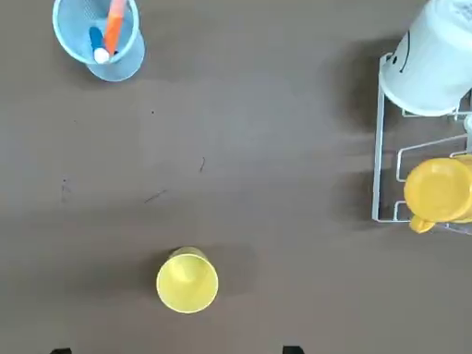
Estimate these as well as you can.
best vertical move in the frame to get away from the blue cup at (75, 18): down
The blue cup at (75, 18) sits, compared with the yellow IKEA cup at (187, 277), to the left in the photo.
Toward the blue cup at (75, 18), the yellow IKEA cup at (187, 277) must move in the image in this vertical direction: up.
